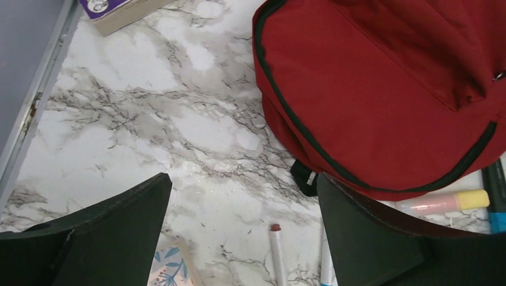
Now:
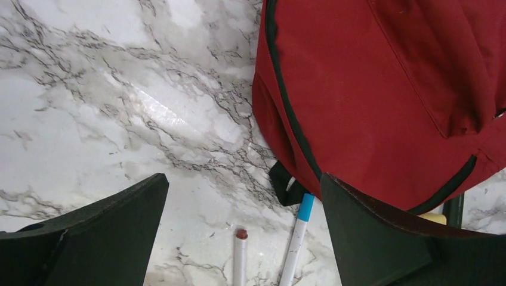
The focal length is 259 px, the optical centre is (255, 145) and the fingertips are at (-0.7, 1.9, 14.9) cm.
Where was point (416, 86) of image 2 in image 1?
[409, 70]
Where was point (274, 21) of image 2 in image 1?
[261, 45]
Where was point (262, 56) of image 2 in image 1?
[258, 73]
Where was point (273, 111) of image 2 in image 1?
[277, 114]
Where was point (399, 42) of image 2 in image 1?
[380, 38]
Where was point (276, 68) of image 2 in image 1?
[270, 78]
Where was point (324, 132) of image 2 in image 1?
[323, 121]
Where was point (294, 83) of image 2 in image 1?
[286, 87]
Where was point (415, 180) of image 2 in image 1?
[430, 154]
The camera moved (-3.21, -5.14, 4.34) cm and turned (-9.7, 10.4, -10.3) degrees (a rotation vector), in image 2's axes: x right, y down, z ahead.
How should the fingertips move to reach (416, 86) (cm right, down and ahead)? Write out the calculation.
Match in image 1: (409, 70)
Lens distortion: small
Corrected for the turn = (409, 70) rotated by (9.7, -10.4, 10.3) degrees = (371, 54)
Shift in x = 371 - 416 = -45 px
Pixels from centre = 371 - 255 = 116 px
Depth = (focal length * move right - pixels from centre * move ahead) / shift = (259 * (-3.21) - 116 * 4.34) / (-45) = (-831.39 - 503.44) / (-45) = -1334.83 / (-45) = 29.7 cm
Right of the camera: about 18.8 cm
Down from the camera: about -6.9 cm
Offset = (right, down, depth) - fingertips = (18.8, -6.9, 29.7) - (-0.7, 1.9, 14.9) = (19.5, -8.8, 14.8) cm
Between the fingers? no
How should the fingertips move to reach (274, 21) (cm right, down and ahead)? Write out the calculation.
Match in image 1: (261, 45)
Lens distortion: small
Corrected for the turn = (261, 45) rotated by (9.7, -10.4, 10.3) degrees = (236, -12)
Shift in x = 236 - 274 = -38 px
Pixels from centre = 236 - 255 = -19 px
Depth = (focal length * move right - pixels from centre * move ahead) / shift = (259 * (-3.21) - (-19) * 4.34) / (-38) = (-831.39 - (-82.46)) / (-38) = -748.93 / (-38) = 19.7 cm
Right of the camera: about 1.4 cm
Down from the camera: about -9.6 cm
Offset = (right, down, depth) - fingertips = (1.4, -9.6, 19.7) - (-0.7, 1.9, 14.9) = (2.1, -11.5, 4.8) cm
Between the fingers? no
